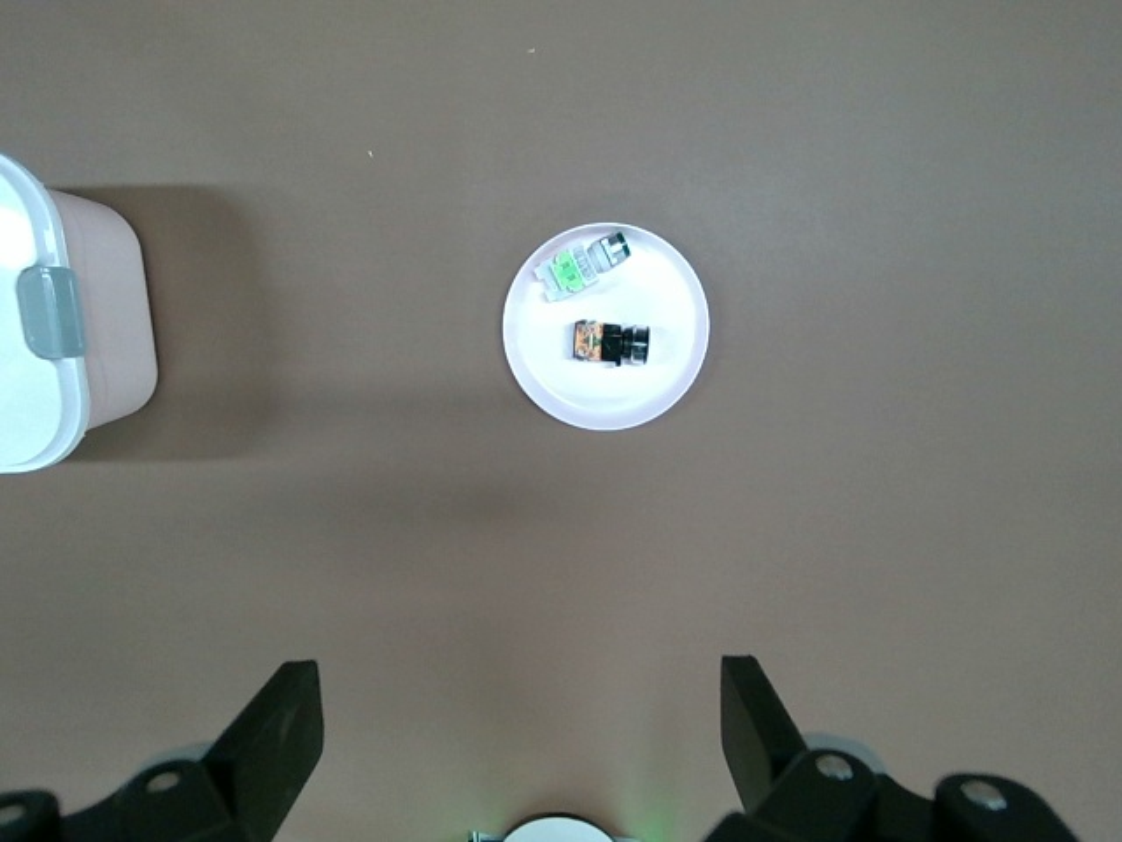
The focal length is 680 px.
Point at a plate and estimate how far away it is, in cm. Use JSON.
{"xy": [653, 290], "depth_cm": 61.5}
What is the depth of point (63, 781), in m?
0.740
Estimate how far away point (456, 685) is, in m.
0.699
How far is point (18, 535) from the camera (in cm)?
68.7
